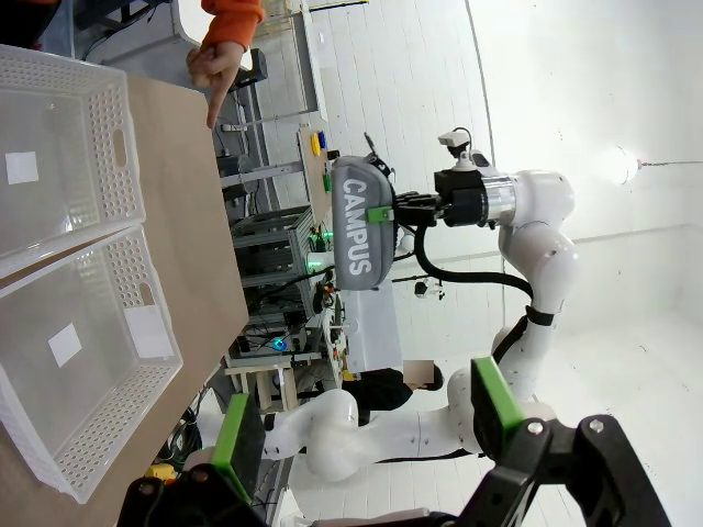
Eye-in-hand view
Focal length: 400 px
The depth of the surface at (290, 307) is two hundred ninety-two centimetres.
The surface at (609, 203) has a depth from the camera of three hundred seventy-four centimetres.
The surface at (379, 93) has a depth from the camera of three hundred seventy-seven centimetres.
The surface at (434, 43) lies at roughly three hundred fifty-three centimetres from the camera.
In terms of distance to the camera, between the surface at (67, 199) and the surface at (360, 22) the larger belongs to the surface at (360, 22).
The surface at (603, 188) is at a depth of three hundred seventy centimetres.
The straight-line distance between the surface at (603, 188) and the surface at (434, 43) is two hundred thirty-eight centimetres.
The 3D distance between the surface at (67, 199) and the surface at (360, 22) comes to four hundred centimetres.
